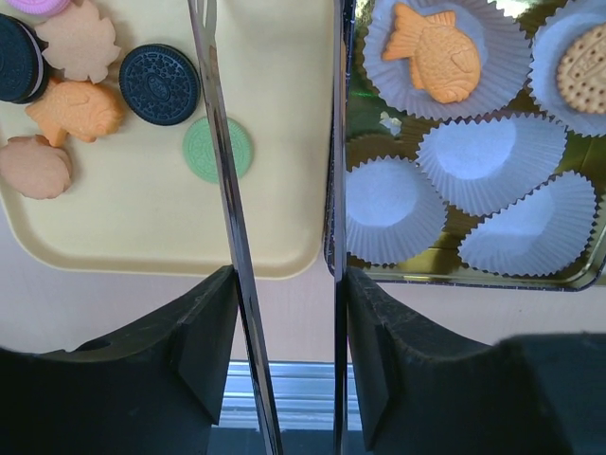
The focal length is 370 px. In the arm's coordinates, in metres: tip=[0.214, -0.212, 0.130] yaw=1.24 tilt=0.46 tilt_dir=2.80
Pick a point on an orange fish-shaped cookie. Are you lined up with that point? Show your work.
Orange fish-shaped cookie: pixel (442, 54)
Going straight down, the gripper lands at: (296, 186)
Error right in the image: about 0.082 m
Error up in the image: about 0.081 m
Image right, in the arm's axes = (cos(yaw), sin(yaw)) = (cos(1.24), sin(1.24)) = (0.325, 0.946)
Image up, in the arm's axes = (-sin(yaw), cos(yaw)) = (-0.946, 0.325)
Move = error right * image right + error up * image up = 0.082 * (0.325, 0.946) + 0.081 * (-0.946, 0.325) = (-0.050, 0.104) m
Target = tip + move = (0.214, -0.212) + (-0.050, 0.104) = (0.164, -0.108) m
Length of the move = sqrt((-0.050)^2 + 0.104^2) = 0.115 m
Lined up (within 0.02 m)? 0.115 >= 0.02, so no
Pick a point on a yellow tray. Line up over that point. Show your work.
Yellow tray: pixel (135, 213)
Going straight down, the gripper lands at: (296, 186)
Error right in the image: about -0.116 m
Error up in the image: about -0.020 m
Image right, in the arm's axes = (cos(yaw), sin(yaw)) = (cos(1.24), sin(1.24)) = (0.325, 0.946)
Image up, in the arm's axes = (-sin(yaw), cos(yaw)) = (-0.946, 0.325)
Move = error right * image right + error up * image up = -0.116 * (0.325, 0.946) + (-0.020) * (-0.946, 0.325) = (-0.019, -0.116) m
Target = tip + move = (0.214, -0.212) + (-0.019, -0.116) = (0.195, -0.328) m
Length of the move = sqrt((-0.019)^2 + (-0.116)^2) = 0.118 m
Lined up already (within 0.02 m)? 0.118 >= 0.02, so no
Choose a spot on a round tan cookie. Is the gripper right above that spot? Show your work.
Round tan cookie: pixel (581, 70)
Going straight down, the gripper lands at: (296, 186)
Error right in the image: about 0.158 m
Error up in the image: about 0.072 m
Image right, in the arm's axes = (cos(yaw), sin(yaw)) = (cos(1.24), sin(1.24)) = (0.325, 0.946)
Image up, in the arm's axes = (-sin(yaw), cos(yaw)) = (-0.946, 0.325)
Move = error right * image right + error up * image up = 0.158 * (0.325, 0.946) + 0.072 * (-0.946, 0.325) = (-0.017, 0.173) m
Target = tip + move = (0.214, -0.212) + (-0.017, 0.173) = (0.197, -0.039) m
Length of the move = sqrt((-0.017)^2 + 0.173^2) = 0.174 m
Lined up (within 0.02 m)? 0.174 >= 0.02, so no
